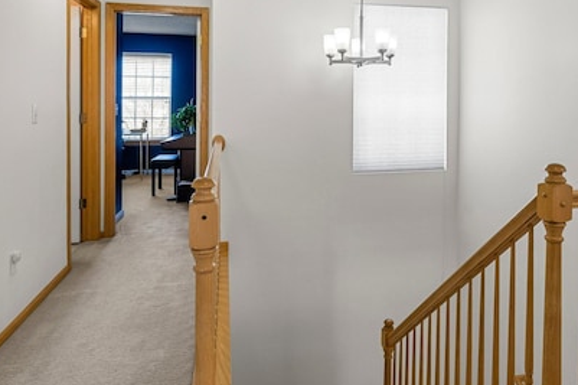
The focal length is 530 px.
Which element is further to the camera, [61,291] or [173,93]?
[173,93]

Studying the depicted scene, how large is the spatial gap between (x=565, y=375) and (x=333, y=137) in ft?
8.63

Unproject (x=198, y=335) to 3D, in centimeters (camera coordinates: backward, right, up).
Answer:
(-136, -22, -36)

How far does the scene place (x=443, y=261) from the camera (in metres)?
5.04

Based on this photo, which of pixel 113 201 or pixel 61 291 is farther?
pixel 113 201

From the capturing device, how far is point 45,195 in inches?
144

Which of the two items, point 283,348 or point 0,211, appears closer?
point 0,211

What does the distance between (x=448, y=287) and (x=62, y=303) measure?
2.40m

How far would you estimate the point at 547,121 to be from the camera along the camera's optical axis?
3.57 meters

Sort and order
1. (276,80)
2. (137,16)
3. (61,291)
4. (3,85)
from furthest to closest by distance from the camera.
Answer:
(137,16)
(276,80)
(61,291)
(3,85)

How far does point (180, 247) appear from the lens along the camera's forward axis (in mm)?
4743

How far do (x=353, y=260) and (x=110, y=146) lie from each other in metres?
2.52

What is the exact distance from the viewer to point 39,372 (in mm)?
2633

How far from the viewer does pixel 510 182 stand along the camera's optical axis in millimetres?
4071

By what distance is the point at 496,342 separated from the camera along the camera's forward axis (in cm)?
209

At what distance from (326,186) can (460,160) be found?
4.33ft

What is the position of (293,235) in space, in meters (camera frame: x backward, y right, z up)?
(-4.80, 0.05, -0.39)

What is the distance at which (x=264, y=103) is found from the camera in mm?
4637

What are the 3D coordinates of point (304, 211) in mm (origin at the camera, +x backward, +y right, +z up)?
(-4806, 152, -168)

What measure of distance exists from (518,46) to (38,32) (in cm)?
336

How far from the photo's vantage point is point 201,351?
1384 millimetres

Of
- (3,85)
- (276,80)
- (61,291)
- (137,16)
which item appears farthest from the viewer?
(137,16)

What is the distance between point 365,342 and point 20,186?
128 inches
